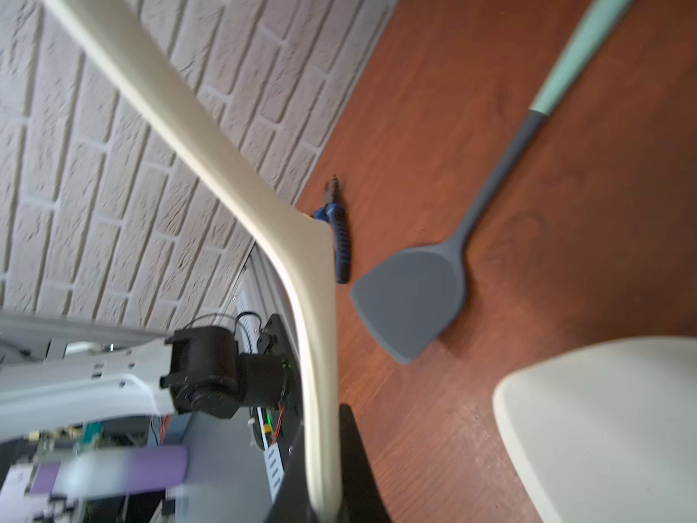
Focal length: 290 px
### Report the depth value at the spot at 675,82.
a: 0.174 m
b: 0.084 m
a

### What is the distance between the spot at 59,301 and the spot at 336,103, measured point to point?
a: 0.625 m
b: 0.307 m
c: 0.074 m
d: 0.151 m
a

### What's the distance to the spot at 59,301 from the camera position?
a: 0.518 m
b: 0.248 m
a

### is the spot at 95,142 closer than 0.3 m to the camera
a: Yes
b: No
b

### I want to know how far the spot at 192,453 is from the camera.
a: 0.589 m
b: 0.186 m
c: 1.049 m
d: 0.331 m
a

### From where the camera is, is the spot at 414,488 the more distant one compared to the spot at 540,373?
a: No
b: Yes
b

